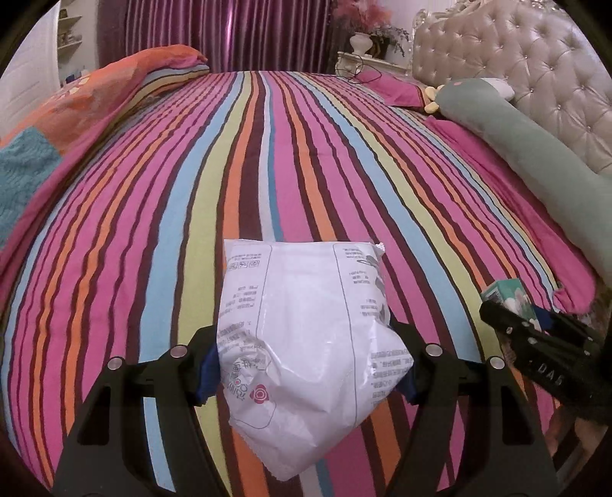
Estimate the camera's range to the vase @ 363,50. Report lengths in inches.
51.3 inches
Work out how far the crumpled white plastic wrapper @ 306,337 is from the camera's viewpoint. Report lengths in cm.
7.2 centimetres
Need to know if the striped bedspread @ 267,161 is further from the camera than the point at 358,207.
Yes
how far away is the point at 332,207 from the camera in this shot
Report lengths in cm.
27.1 centimetres
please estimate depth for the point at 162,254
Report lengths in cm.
20.3 centimetres
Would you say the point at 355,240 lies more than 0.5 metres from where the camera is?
No
